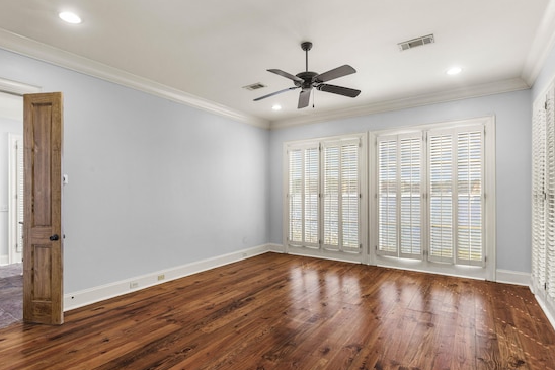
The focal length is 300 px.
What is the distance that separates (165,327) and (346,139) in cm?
440

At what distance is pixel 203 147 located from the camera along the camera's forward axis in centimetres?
525

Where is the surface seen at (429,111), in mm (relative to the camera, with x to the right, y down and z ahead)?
(2493, -1206, 5066)

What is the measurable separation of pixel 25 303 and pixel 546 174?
555cm

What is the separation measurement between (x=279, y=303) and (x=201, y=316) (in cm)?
93

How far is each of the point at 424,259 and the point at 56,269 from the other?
508 centimetres

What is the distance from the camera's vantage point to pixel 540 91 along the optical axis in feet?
11.9

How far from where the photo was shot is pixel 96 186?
3.72 m

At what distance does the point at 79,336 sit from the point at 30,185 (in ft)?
5.39

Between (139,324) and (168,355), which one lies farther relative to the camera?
(139,324)

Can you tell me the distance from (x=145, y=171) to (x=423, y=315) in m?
3.93

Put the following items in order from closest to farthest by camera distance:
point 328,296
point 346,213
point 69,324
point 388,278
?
point 69,324 < point 328,296 < point 388,278 < point 346,213

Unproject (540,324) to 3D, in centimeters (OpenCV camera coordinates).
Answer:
(257, 137, 299)

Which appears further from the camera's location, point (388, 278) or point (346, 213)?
point (346, 213)

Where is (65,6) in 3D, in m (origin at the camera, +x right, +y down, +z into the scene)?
(-1.81, -1.51, 2.59)

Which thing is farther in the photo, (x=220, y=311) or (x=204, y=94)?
(x=204, y=94)

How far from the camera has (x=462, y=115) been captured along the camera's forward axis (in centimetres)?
480

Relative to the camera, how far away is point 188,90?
4.72m

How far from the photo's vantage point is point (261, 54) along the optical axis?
11.6 ft

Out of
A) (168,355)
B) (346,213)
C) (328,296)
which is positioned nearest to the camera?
(168,355)

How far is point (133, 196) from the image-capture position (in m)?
4.13

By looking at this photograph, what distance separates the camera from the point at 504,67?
3.99m

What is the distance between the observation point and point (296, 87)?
3.26 m
